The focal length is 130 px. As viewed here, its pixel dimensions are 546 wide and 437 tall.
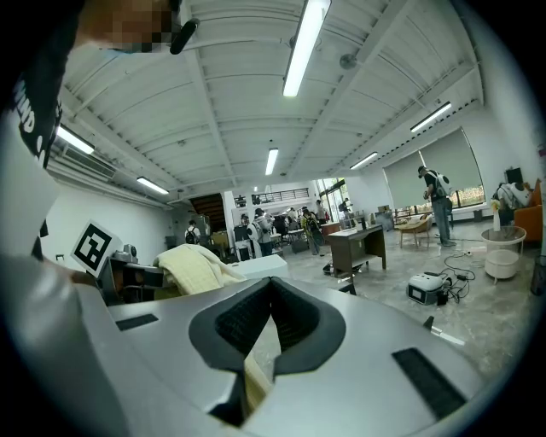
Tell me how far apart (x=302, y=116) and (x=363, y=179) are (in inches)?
142.50

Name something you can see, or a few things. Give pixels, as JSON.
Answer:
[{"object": "garment", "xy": [196, 268]}]

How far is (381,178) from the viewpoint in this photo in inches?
145.38

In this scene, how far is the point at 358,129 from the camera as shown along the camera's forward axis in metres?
2.32

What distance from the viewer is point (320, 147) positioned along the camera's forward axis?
304.3cm

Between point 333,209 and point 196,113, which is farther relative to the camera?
point 333,209

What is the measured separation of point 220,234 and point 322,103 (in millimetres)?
4429

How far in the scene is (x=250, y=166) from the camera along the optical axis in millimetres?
3563

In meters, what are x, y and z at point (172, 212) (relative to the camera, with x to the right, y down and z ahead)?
(-4.078, -0.198, 4.479)

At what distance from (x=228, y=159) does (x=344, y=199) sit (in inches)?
161.96

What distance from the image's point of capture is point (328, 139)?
2722 millimetres

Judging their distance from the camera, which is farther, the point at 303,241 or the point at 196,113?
the point at 303,241

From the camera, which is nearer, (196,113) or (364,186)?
(196,113)

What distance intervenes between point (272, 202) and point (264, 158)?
66.67 inches

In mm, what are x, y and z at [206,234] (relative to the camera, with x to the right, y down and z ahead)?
(-2371, 623, 4313)

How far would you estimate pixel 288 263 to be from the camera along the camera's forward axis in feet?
10.87

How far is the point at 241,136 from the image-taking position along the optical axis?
7.379ft

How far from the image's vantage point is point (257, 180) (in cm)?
417.8
